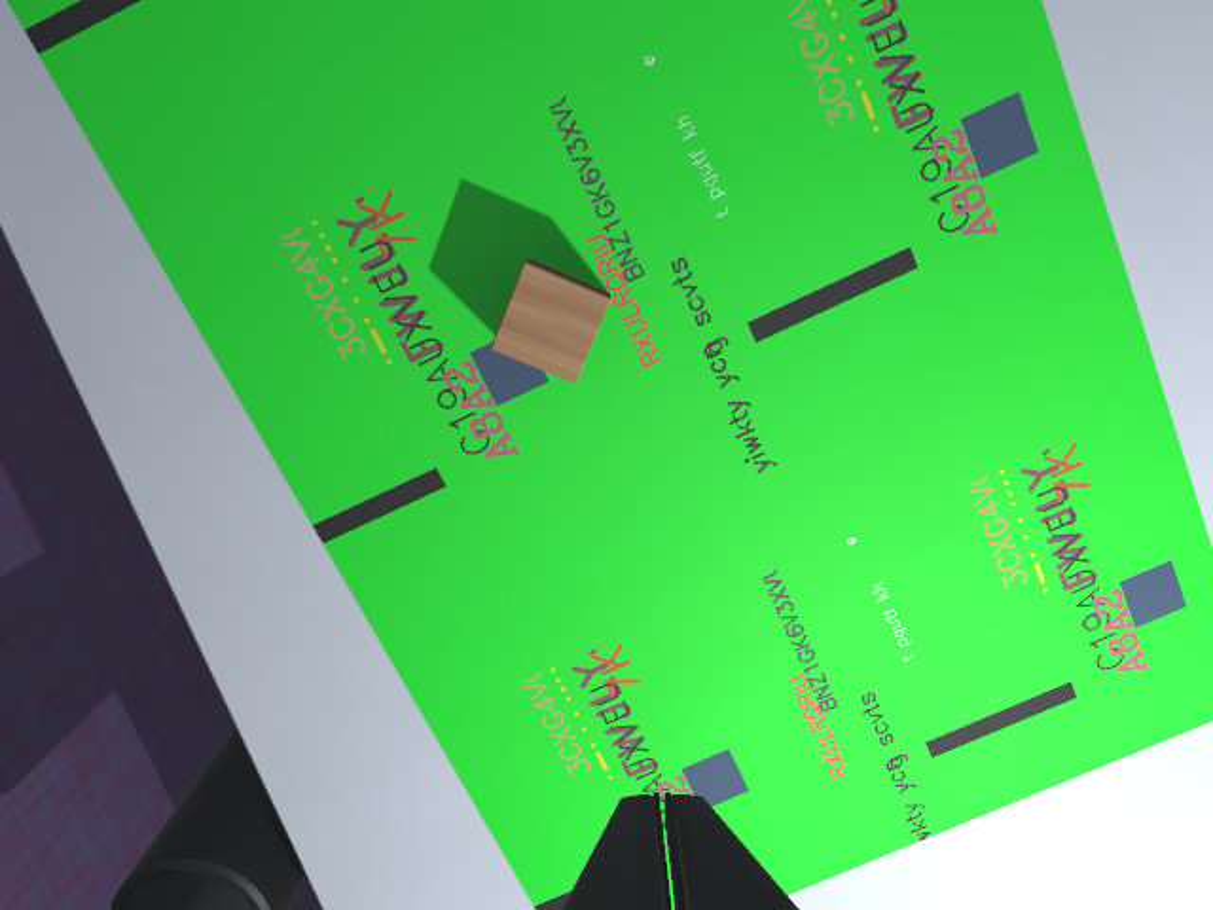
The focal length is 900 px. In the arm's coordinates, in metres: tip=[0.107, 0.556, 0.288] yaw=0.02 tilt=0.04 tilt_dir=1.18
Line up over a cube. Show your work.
Cube: pixel (550, 321)
Going straight down, the gripper lands at: (605, 408)
Gap right in the image ≈ -0.025 m
Gap up in the image ≈ 0.048 m
Image right, in the arm's axes = (cos(yaw), sin(yaw)) = (cos(0.02), sin(0.02)) = (1.000, 0.020)
Image up, in the arm's axes = (-sin(yaw), cos(yaw)) = (-0.020, 1.000)
Move = gap right · image right + gap up · image up = -0.025 · (1.000, 0.020) + 0.048 · (-0.020, 1.000) = (-0.026, 0.048) m
Target = tip + move = (0.107, 0.556) + (-0.026, 0.048) = (0.081, 0.604) m
Distance to move = √((-0.026)² + 0.048²) = 0.055 m
Lined up to begin with (within 0.02 m)? 0.055 ≥ 0.02, so no
